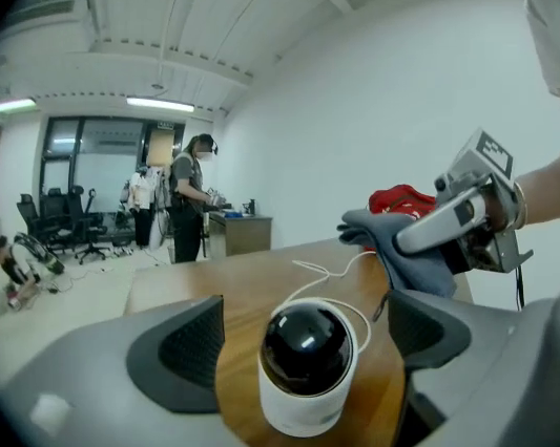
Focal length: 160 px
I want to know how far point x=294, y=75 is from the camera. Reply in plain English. From the viewpoint of this photo, point x=294, y=75 is 129 centimetres away.
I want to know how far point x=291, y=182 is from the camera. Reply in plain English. From the viewpoint of this photo, point x=291, y=182 is 138 centimetres away.
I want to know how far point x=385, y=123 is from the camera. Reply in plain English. From the viewpoint of this photo, point x=385, y=123 is 70 centimetres away.
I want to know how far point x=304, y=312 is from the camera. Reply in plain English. From the viewpoint of this photo, point x=304, y=312 is 10 centimetres away.
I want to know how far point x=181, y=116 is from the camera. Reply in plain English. From the viewpoint of this photo, point x=181, y=116 is 290 centimetres away.
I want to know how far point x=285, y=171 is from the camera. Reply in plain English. From the viewpoint of this photo, point x=285, y=171 is 145 centimetres away.
